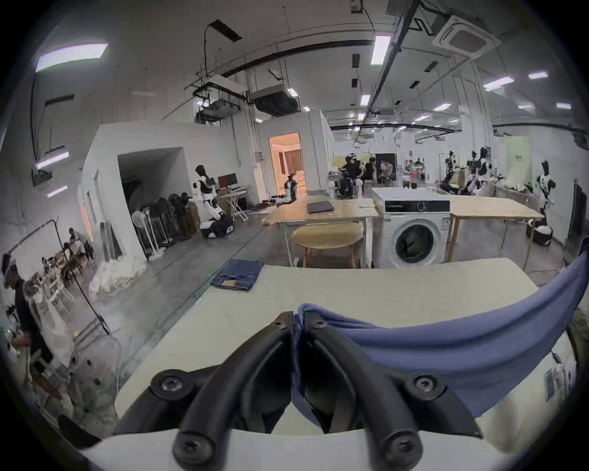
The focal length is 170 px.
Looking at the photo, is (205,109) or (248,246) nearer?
(248,246)

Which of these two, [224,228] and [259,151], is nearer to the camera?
[224,228]

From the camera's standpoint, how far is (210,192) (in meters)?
3.262

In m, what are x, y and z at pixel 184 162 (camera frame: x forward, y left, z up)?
(3.764, 2.897, 1.953)

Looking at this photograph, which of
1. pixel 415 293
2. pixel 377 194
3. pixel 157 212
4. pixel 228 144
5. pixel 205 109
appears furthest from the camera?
pixel 228 144

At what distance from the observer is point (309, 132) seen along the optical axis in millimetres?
5242

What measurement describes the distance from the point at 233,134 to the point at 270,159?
1609mm

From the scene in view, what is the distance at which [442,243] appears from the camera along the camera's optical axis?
109.1 cm

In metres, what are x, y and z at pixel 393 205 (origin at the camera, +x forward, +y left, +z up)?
(1.112, -0.709, 0.215)

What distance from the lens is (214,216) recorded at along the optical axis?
3.353m

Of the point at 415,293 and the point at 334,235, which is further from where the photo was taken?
the point at 334,235

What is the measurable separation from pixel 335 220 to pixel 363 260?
0.638m

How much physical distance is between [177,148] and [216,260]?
338.8 cm

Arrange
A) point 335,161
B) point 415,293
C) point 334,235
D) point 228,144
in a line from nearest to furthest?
point 415,293, point 334,235, point 228,144, point 335,161

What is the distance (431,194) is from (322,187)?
16.326 feet

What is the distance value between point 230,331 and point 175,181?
5031mm

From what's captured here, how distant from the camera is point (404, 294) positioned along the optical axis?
65.2cm

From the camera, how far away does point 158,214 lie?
3.208 meters

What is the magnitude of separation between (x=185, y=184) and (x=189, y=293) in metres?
3.499

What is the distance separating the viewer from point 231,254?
2.617 m

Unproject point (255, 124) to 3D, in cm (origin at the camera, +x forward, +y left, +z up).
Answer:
(532.3, 138.6, 396.9)

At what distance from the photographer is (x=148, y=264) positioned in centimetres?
268.2

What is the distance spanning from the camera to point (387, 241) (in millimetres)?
1231
